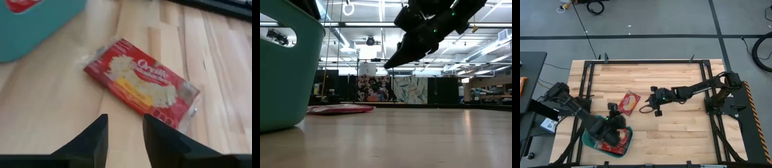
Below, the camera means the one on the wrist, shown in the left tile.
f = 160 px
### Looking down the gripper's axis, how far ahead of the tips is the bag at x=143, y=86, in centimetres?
13.4

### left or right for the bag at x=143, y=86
right

